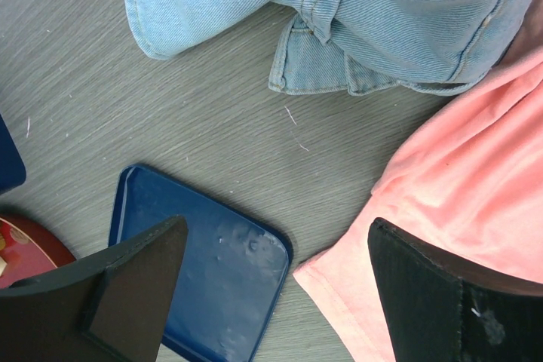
Looking at the image, the pink cloth at [490, 186] is positioned relative to the denim cloth at [361, 47] in this vertical direction: down.
compared to the blue tray at [237, 259], the pink cloth at [490, 186] is more to the right in this shot.
Increasing the gripper's distance from the denim cloth at [361, 47] requires a lateral move to the left.
